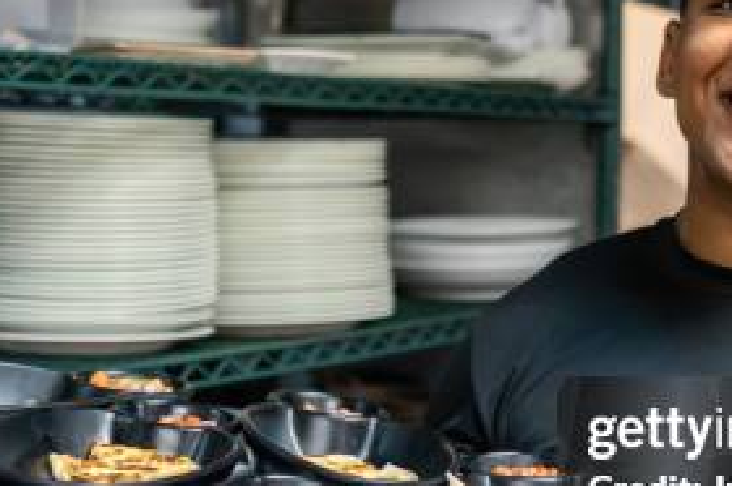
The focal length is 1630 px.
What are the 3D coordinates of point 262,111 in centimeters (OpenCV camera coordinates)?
(-19, -25, 305)

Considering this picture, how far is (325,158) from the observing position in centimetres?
235

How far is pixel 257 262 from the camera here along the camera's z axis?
224cm

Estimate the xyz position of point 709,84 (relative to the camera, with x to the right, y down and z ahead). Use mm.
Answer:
(300, -138, 1419)

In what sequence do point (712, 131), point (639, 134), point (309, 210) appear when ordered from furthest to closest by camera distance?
1. point (639, 134)
2. point (309, 210)
3. point (712, 131)

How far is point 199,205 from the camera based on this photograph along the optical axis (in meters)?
2.11

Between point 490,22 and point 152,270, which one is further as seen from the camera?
point 490,22

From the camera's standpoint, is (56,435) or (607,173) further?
(607,173)

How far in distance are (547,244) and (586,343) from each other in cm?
135

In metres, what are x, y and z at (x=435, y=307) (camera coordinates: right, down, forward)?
(0.11, 0.11, 2.68)

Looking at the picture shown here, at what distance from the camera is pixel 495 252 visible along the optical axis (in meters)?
2.76

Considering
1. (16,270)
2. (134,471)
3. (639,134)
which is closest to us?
(134,471)

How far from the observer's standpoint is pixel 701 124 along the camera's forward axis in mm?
1428

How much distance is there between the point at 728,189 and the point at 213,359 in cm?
82

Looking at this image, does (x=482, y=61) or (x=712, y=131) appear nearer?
(x=712, y=131)

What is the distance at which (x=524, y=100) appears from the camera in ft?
8.84

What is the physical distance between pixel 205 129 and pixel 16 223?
0.30 m

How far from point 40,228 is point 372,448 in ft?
2.61

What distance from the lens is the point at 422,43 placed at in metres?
2.50

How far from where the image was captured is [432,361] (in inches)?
119

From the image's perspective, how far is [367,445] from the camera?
1274mm

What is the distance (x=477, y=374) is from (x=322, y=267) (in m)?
0.73

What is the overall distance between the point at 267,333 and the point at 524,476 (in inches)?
42.9
